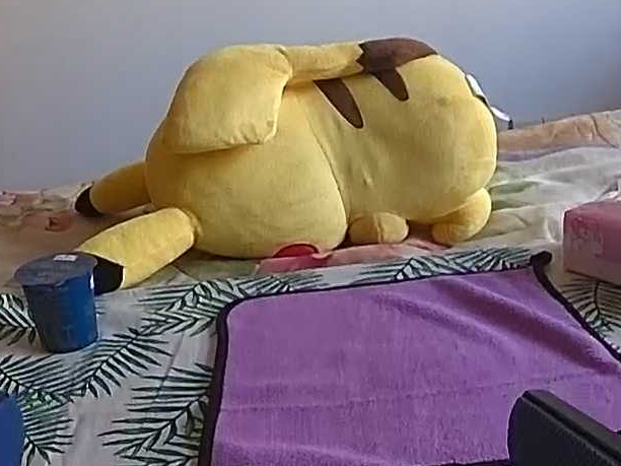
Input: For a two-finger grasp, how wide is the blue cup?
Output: About 0.053 m.
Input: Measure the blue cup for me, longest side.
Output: About 0.078 m.
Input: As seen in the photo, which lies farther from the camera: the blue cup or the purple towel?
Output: The blue cup.
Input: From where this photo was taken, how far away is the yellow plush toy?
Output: About 0.754 m.
